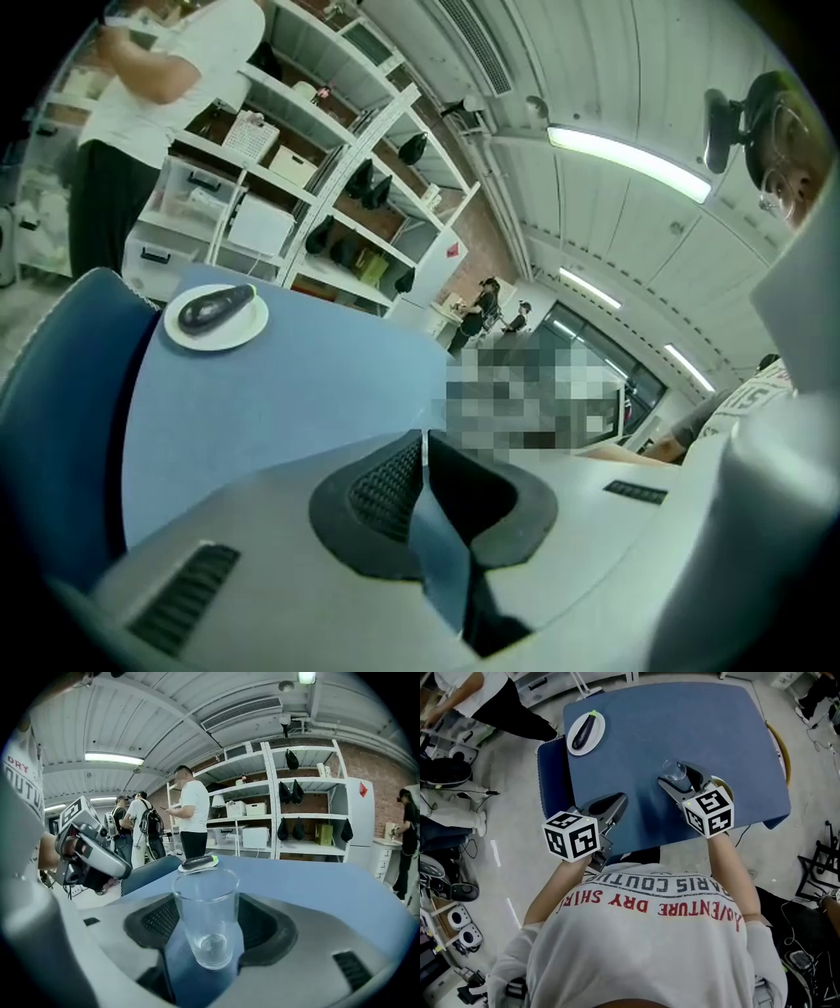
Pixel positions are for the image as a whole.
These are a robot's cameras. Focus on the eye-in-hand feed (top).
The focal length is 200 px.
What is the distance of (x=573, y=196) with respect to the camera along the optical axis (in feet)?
5.618

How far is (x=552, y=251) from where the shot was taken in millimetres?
3128

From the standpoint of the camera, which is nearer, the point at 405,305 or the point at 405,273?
the point at 405,273

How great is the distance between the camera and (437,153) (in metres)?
1.190

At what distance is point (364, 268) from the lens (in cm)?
172.3

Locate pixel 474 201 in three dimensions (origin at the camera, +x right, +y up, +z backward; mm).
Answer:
(746, 1815, -2400)

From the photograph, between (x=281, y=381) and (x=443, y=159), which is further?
(x=443, y=159)

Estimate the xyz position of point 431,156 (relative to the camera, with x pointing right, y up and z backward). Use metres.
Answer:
(0.086, 1.400, -1.257)

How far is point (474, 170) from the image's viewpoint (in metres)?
2.052

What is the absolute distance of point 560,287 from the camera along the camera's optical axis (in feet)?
13.496

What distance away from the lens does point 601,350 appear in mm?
3503

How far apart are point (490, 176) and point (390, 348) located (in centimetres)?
254.1

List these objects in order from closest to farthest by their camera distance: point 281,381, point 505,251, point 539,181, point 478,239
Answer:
point 281,381 < point 539,181 < point 478,239 < point 505,251

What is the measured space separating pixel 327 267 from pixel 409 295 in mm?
803

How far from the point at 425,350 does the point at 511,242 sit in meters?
3.608

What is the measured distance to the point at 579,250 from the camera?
249.6 cm

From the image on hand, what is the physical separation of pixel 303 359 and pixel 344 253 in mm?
1132
